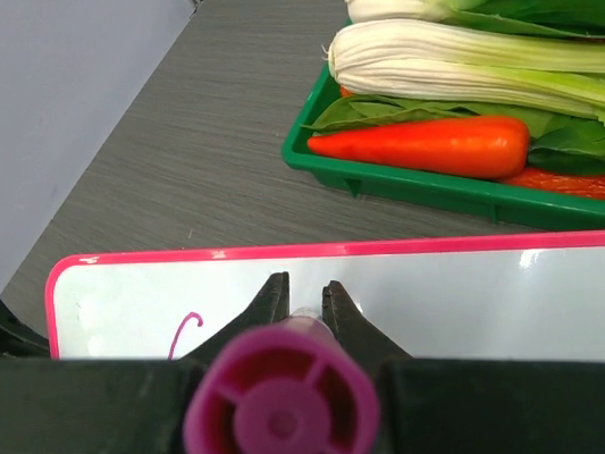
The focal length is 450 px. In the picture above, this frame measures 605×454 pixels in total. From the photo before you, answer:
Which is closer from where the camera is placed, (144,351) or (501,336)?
(501,336)

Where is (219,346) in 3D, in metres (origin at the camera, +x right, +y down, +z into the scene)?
(-0.016, 0.023, 0.087)

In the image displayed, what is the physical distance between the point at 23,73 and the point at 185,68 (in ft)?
0.680

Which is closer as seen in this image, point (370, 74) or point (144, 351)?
point (144, 351)

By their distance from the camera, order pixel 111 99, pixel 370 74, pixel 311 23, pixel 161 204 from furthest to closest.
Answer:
pixel 111 99, pixel 311 23, pixel 161 204, pixel 370 74

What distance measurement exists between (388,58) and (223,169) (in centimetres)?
24.1

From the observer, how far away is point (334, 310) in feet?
0.365

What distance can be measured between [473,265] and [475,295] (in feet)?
0.038

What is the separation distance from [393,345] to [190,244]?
409mm

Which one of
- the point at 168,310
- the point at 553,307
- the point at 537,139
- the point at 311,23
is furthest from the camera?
the point at 311,23

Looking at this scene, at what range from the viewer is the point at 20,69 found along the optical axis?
58.8 cm

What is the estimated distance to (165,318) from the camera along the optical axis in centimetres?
22.0

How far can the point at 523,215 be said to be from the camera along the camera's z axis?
31.8cm

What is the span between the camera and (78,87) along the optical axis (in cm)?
65.0

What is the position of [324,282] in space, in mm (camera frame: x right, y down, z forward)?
(9, 23, 188)

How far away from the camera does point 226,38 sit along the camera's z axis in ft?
2.056

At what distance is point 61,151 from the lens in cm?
65.2

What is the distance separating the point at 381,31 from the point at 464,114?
0.287 ft

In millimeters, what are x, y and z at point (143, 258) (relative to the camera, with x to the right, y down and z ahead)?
(-80, 16, 224)

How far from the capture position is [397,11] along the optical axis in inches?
13.79

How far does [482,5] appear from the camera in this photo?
28.7cm

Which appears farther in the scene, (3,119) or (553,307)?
(3,119)

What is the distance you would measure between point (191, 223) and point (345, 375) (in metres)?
0.462
